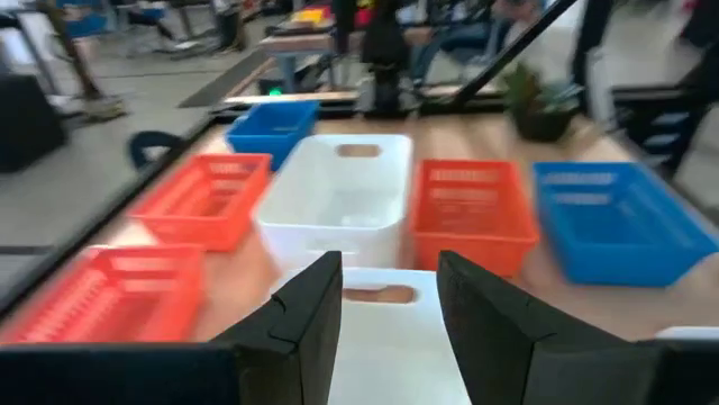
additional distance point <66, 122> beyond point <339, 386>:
326.6cm
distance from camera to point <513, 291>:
7.7cm
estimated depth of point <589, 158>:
54.3cm
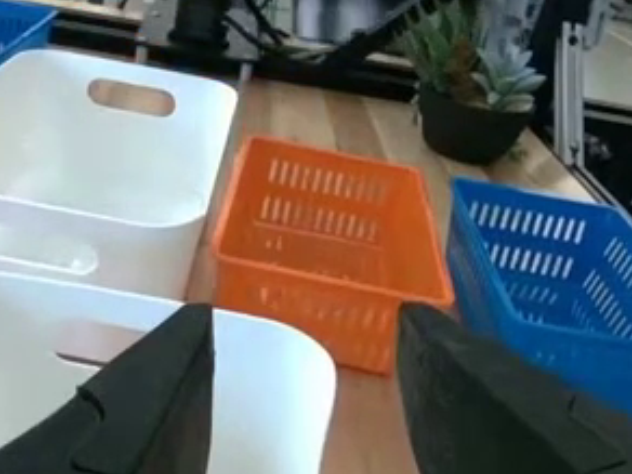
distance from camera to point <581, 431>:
6.8cm
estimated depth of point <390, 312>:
33.1cm
